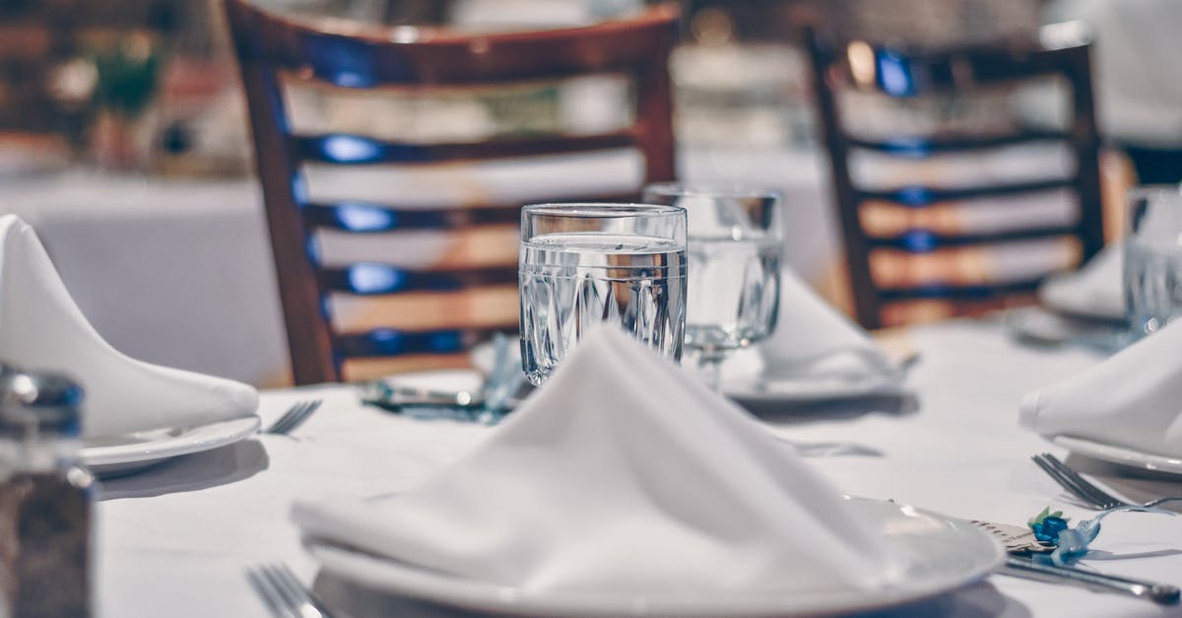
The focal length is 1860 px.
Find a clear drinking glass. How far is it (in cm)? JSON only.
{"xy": [727, 266], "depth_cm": 115.8}
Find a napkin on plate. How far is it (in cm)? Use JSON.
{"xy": [620, 494], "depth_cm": 78.8}
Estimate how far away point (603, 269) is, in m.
0.98
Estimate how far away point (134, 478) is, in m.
0.96
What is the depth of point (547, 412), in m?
0.82
